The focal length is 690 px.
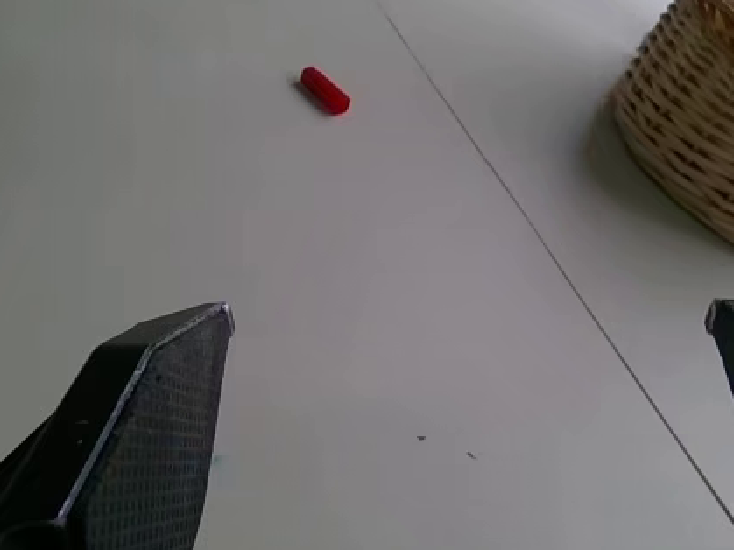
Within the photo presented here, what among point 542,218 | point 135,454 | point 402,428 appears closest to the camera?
point 135,454

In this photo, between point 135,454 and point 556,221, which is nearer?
point 135,454

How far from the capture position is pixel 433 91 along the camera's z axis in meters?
0.46

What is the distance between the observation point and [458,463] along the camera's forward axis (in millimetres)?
280

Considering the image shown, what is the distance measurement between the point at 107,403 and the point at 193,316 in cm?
2.4

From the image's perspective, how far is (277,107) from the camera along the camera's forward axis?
397mm

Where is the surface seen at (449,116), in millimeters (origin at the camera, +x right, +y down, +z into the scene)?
(53, -103, 449)

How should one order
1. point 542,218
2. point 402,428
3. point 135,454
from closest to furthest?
1. point 135,454
2. point 402,428
3. point 542,218

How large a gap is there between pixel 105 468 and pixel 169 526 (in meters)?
0.02

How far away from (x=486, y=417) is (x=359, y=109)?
0.691ft

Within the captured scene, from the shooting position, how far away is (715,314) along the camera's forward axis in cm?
10.3

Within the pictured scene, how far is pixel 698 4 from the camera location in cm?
42.5

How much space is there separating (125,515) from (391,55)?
17.55 inches

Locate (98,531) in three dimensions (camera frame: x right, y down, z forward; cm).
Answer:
(-2.4, 2.3, 6.0)

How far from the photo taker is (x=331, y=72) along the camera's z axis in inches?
17.12

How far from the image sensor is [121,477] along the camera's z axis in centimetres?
6.4

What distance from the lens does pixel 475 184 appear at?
0.41m

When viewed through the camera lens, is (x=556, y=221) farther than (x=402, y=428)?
Yes

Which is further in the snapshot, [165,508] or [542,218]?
[542,218]

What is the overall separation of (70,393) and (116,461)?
14 mm

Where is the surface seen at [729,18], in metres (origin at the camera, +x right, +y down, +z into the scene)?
(0.215, -0.152, 0.409)

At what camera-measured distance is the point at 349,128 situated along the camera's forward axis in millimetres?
407

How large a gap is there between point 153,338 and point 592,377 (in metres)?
0.30
